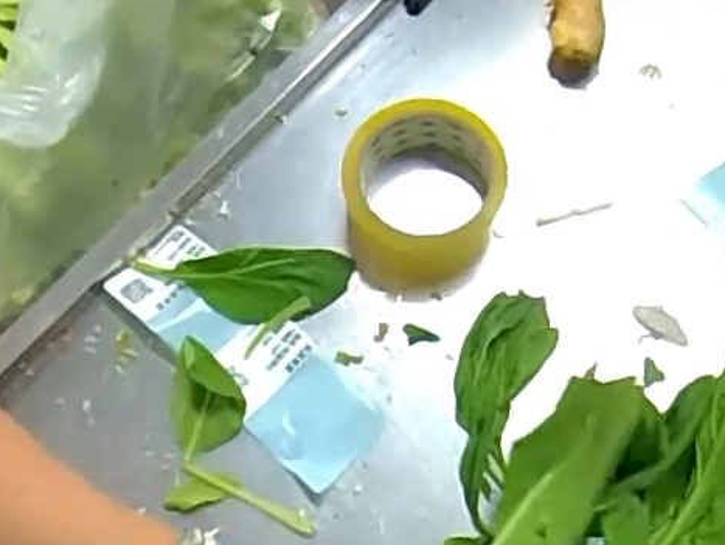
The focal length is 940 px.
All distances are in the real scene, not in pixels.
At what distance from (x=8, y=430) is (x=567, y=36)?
0.401 meters

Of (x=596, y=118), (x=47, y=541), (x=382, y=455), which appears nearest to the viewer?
(x=47, y=541)

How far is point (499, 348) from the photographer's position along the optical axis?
54.1 cm

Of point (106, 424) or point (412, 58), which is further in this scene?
point (412, 58)

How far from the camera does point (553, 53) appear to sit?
60.1 cm

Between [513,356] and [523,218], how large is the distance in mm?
92

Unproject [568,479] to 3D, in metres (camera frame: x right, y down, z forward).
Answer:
(0.103, 0.102, 0.467)

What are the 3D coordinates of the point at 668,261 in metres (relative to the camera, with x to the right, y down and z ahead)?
(0.183, -0.006, 0.558)

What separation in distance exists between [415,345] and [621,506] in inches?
6.13

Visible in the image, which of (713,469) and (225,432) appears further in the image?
(225,432)

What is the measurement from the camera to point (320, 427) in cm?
55.0

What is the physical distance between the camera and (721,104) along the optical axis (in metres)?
0.593

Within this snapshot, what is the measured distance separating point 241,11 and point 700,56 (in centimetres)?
36.5

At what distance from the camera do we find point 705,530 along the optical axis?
45.3cm

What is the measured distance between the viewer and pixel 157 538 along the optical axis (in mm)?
412

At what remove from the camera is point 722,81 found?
599 millimetres

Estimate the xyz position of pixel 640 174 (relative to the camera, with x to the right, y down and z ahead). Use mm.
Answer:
(173, -61, 578)

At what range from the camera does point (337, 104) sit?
0.619 meters

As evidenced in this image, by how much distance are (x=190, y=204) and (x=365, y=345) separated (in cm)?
14.7

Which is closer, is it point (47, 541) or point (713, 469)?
point (47, 541)

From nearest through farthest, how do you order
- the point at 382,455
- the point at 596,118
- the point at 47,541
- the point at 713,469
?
the point at 47,541
the point at 713,469
the point at 382,455
the point at 596,118

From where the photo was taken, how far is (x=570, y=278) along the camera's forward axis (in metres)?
0.566

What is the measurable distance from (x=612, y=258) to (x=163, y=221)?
0.918ft
